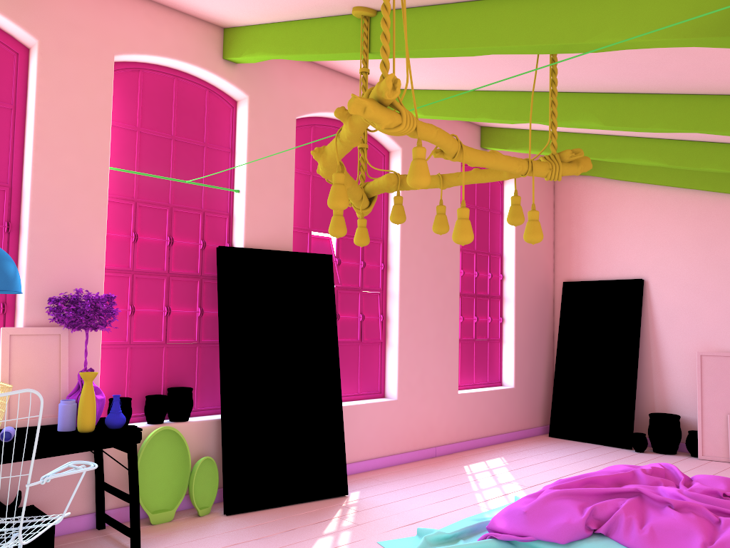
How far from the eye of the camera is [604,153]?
6.99 metres

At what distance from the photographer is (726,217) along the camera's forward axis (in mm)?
7774

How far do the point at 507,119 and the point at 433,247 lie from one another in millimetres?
2097

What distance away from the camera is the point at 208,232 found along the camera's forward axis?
5.67 metres

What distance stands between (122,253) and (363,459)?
3.22 meters

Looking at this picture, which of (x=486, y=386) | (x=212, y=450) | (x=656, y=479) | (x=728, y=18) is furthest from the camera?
(x=486, y=386)

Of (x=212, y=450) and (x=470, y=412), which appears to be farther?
(x=470, y=412)

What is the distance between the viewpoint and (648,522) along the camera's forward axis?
156 inches

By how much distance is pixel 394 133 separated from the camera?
8.55ft

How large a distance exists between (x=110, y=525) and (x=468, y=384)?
4896 mm

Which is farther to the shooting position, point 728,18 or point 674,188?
point 674,188

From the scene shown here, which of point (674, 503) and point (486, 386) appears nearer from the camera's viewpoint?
point (674, 503)

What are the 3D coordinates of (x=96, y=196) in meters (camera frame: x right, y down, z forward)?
(-2.03, -0.64, 4.78)

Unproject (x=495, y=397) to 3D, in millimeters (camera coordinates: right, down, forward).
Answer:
(1716, 1517, 8292)

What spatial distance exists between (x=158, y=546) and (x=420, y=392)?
143 inches

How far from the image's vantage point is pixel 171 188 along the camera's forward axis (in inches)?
214

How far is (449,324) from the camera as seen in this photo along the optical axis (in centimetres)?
767

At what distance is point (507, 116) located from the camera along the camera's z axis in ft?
18.9

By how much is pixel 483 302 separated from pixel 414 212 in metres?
1.94

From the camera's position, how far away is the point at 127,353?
202 inches

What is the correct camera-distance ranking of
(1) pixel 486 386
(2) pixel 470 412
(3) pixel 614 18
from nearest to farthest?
(3) pixel 614 18 < (2) pixel 470 412 < (1) pixel 486 386

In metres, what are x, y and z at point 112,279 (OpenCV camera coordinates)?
(-2.02, -0.02, 5.06)

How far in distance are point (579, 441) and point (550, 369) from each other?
1.16 m
